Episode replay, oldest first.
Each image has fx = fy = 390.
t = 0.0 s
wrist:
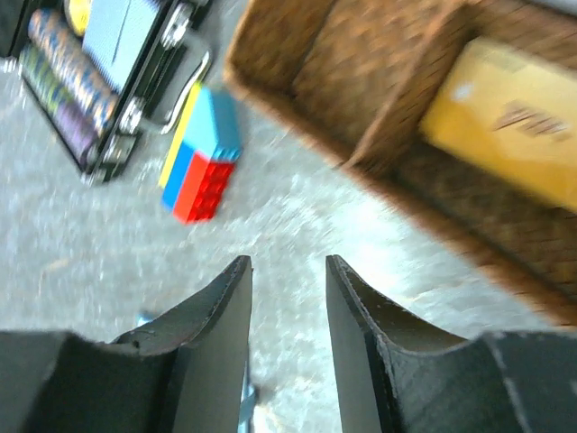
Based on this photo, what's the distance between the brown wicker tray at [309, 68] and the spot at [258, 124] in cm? Roughly 6.4 cm
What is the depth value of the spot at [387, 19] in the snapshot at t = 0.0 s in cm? Roughly 26.2 cm
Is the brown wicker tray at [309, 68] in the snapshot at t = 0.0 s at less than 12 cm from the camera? No
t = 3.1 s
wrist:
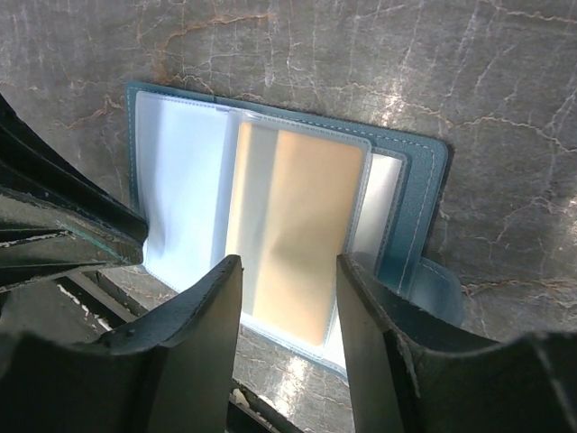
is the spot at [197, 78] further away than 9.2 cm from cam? Yes
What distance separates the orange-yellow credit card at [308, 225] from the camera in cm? Roughly 16.2 cm
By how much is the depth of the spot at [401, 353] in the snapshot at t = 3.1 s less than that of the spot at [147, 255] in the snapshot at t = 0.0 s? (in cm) 36.4 cm
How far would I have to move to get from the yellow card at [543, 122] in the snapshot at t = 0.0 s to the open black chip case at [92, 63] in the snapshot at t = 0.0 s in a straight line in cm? Roughly 41.6 cm
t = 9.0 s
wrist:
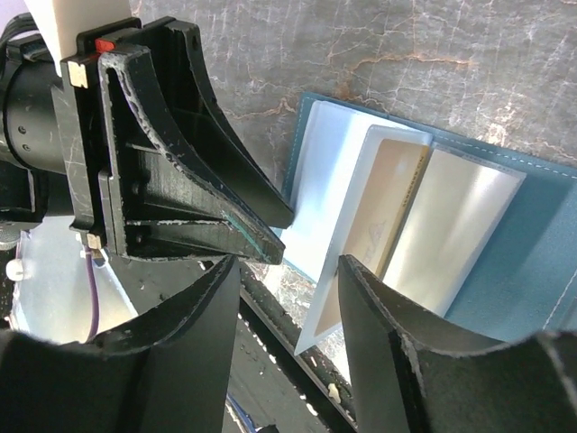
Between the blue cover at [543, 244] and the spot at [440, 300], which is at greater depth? The spot at [440, 300]
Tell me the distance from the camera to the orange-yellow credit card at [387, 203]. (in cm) Roughly 17.4 cm
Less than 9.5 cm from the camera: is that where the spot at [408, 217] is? No
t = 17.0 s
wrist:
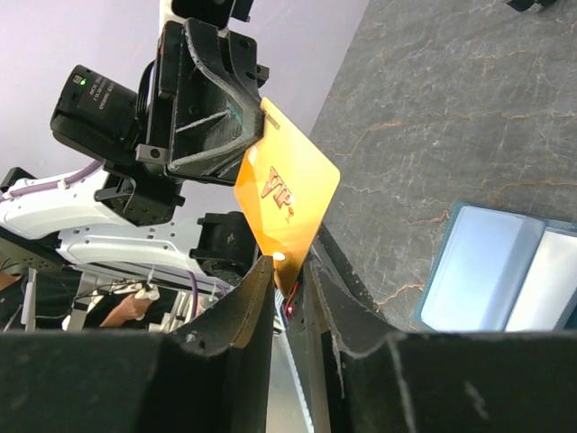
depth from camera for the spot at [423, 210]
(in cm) Roughly 36.0 cm
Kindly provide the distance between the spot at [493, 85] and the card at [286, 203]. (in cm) Roughly 26.3 cm
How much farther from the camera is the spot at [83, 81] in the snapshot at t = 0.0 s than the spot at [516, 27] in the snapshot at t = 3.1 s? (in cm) 28.6 cm
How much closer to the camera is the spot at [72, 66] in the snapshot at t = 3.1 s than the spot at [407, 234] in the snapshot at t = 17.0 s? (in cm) 14.3 cm
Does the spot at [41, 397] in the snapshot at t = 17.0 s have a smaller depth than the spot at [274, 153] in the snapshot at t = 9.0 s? Yes
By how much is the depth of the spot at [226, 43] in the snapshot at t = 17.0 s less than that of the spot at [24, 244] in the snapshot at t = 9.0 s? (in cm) 44.3 cm
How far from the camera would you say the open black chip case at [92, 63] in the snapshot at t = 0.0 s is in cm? Roughly 41.1 cm
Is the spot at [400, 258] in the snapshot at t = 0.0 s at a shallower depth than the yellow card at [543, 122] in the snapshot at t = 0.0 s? No
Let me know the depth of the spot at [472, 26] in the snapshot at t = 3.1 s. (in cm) Roughly 11.9 cm
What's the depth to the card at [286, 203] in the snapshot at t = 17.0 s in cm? Roughly 15.8 cm
